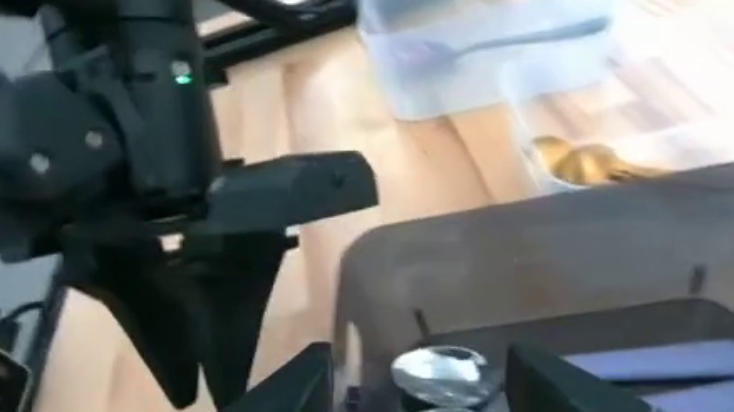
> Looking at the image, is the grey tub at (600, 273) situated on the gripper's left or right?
Right
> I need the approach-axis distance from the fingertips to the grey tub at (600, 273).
0.159 metres
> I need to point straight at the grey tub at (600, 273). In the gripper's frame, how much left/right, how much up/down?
Right by 0.102 metres, then down by 0.043 metres
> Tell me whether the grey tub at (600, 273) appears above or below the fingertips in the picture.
Above
